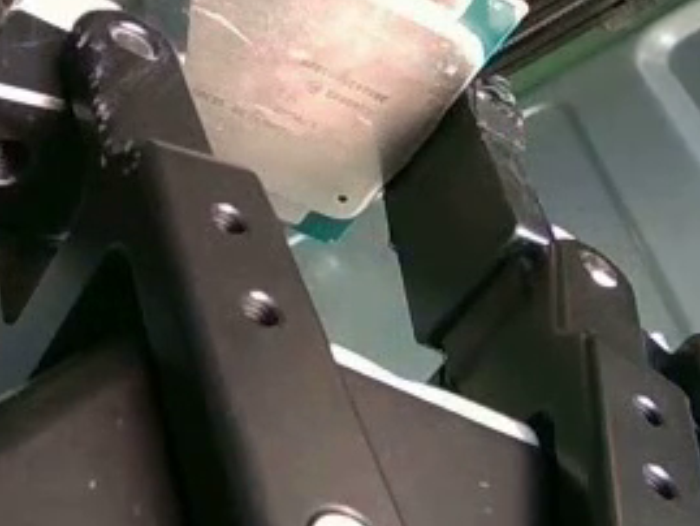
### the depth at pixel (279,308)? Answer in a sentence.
Judging by eye, pixel (279,308) is 3.2 in from the camera.

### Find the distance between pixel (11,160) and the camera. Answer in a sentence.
The depth of pixel (11,160) is 4.3 in.

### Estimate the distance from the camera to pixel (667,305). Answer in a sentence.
Looking through the camera, pixel (667,305) is about 8.9 in away.

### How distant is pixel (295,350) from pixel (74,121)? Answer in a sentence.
As the crow flies, pixel (74,121) to pixel (295,350) is 1.7 in.

